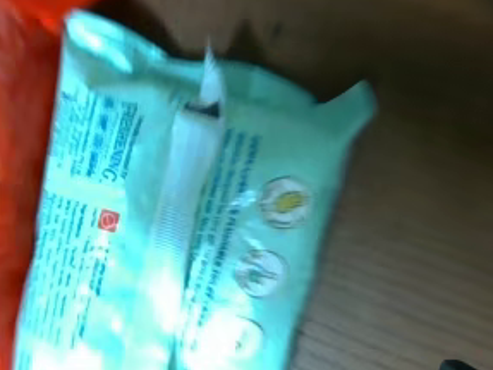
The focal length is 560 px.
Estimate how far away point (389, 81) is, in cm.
14.5
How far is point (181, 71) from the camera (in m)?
0.143
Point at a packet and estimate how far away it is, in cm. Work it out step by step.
Location: (155, 338)
Edge pixels: (38, 233), (304, 302)
Apparent size = √((304 − 38)² + (302 − 233)²) = 275 px
True size ≈ 7.1 cm
Depth = focal length × true size ÷ apparent size = 560 × 7.1 ÷ 275 = 14.5 cm
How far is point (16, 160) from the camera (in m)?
0.146
